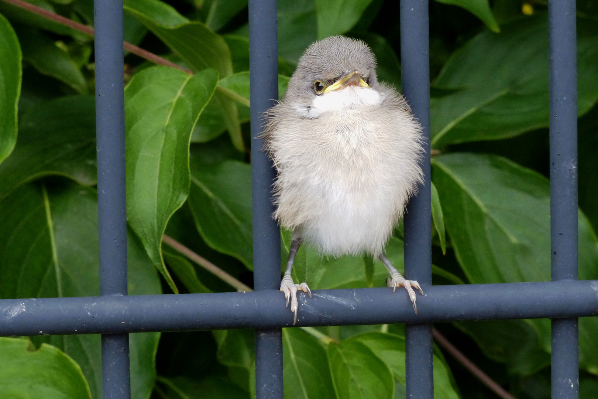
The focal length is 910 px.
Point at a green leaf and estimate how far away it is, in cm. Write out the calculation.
Location: (160, 147)
Endpoints: (171, 68), (171, 287)
Size in pixels = 287 − 68 = 219 px
True size ≈ 7.3 cm
Depth = focal length × true size / size in pixels = 910 × 7.3 / 219 = 30.3 cm
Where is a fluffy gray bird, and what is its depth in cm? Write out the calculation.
Location: (342, 158)
Endpoints: (294, 318), (337, 36)
Size in pixels = √((337 − 294)² + (318 − 36)²) = 285 px
True size ≈ 9.7 cm
Depth = focal length × true size / size in pixels = 910 × 9.7 / 285 = 31.0 cm
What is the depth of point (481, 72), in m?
0.407
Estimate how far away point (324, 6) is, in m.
0.337
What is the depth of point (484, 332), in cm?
41.2
